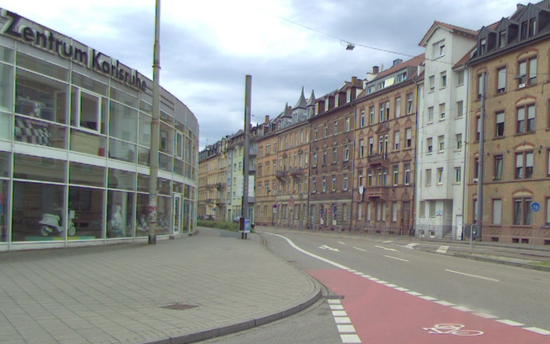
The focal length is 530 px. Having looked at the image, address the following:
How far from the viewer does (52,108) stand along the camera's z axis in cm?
2117

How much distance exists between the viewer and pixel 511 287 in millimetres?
11238

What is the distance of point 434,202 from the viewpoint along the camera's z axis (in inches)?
1831

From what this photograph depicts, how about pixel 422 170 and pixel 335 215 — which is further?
pixel 335 215

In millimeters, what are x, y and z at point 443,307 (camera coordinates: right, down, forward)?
(2948, 2267, 8793)

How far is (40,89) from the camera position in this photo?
66.0 ft

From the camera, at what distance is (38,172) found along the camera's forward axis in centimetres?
2254

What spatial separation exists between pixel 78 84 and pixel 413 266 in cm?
1370

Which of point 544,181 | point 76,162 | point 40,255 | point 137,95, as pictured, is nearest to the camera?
point 40,255

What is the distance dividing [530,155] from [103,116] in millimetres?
28910

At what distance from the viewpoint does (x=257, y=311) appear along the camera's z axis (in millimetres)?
8196

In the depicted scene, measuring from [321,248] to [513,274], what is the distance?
11050 millimetres

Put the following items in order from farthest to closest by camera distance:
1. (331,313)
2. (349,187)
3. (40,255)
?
(349,187) → (40,255) → (331,313)

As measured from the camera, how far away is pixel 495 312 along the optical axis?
27.2ft

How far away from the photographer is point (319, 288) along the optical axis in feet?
38.1

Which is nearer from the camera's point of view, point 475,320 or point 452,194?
point 475,320

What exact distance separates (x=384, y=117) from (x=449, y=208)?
13.6 meters

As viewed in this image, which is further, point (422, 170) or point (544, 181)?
point (422, 170)

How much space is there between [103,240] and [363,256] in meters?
10.3

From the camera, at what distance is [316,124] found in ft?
238

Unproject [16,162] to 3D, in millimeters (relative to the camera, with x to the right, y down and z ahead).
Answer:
(-8798, -264, 19688)

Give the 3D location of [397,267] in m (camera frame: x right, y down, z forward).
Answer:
(3.77, 2.79, 15.73)

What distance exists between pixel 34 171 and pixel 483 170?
105 feet
